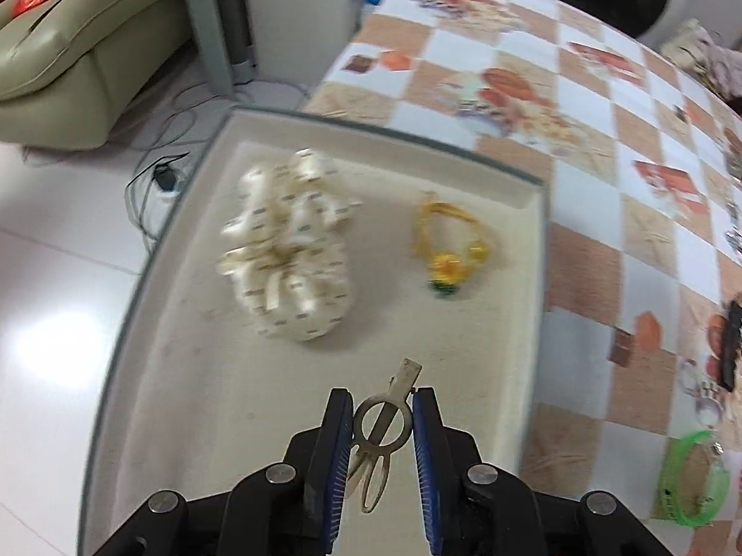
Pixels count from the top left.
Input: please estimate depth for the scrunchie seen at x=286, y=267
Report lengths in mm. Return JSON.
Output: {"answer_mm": 193}
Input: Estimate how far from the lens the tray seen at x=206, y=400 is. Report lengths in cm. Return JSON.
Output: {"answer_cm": 18.8}
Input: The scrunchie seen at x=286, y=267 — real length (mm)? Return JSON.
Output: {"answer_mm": 95}
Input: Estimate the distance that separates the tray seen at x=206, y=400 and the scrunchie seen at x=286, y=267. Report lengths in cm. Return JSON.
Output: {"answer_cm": 8.4}
